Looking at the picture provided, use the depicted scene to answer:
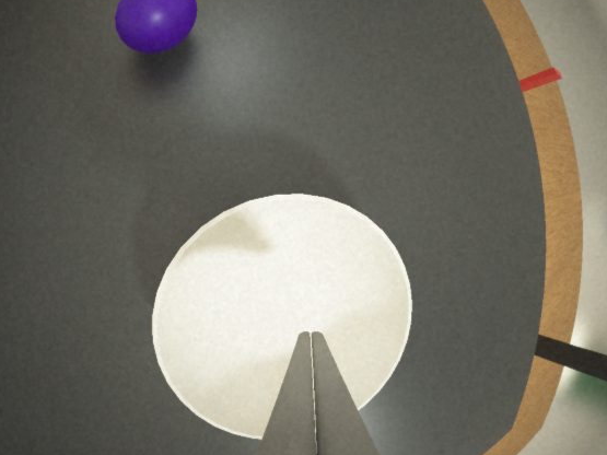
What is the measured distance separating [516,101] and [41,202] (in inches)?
24.86

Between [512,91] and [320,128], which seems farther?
[512,91]

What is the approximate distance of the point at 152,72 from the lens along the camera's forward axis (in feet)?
0.568

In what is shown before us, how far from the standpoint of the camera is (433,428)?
274mm

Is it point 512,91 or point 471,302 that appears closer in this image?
point 471,302

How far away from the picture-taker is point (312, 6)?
212mm

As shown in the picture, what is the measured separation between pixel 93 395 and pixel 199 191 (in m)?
0.215

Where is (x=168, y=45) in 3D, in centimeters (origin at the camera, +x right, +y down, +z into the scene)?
(-10.0, -13.8, 15.3)

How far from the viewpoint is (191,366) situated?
0.160 metres

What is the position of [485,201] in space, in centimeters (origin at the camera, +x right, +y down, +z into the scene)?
(22.5, -3.2, 28.0)

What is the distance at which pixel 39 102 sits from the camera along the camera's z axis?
0.457 feet

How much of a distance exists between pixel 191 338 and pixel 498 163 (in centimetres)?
39.8

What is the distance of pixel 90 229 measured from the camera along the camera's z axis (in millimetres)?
163

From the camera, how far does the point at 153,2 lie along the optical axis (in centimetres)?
11.5

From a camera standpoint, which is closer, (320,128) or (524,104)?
(320,128)

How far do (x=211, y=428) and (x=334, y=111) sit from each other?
1.016ft

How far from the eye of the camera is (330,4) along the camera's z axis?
8.59 inches

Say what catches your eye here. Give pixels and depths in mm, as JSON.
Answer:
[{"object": "bowl", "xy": [272, 296], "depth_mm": 202}, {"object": "ball", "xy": [155, 14], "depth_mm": 122}]
